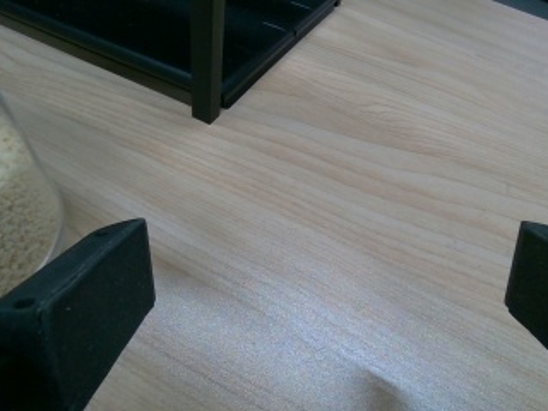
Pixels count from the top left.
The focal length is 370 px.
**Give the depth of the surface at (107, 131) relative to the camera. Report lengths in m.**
0.154 metres

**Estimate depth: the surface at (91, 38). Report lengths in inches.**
7.1 inches

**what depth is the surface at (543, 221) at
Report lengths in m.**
0.160 metres

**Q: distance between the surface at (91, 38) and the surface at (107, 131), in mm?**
59 millimetres

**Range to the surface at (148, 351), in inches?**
3.9 inches

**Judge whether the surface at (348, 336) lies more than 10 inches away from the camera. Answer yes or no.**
no

